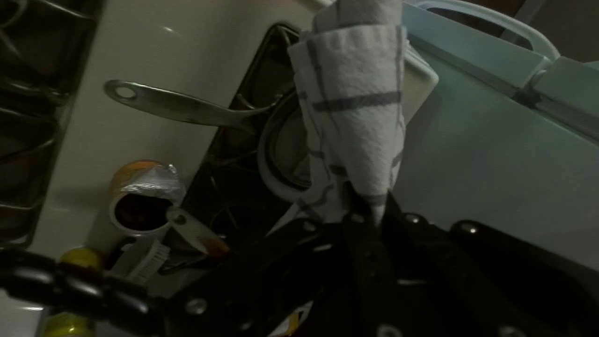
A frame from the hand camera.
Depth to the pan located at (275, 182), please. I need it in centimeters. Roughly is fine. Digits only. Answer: 48
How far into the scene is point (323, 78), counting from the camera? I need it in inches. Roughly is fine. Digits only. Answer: 5
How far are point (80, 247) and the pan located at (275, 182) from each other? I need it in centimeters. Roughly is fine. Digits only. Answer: 31
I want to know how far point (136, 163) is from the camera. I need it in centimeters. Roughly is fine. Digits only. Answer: 46
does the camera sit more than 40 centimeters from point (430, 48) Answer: Yep.
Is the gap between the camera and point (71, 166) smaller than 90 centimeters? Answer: Yep.
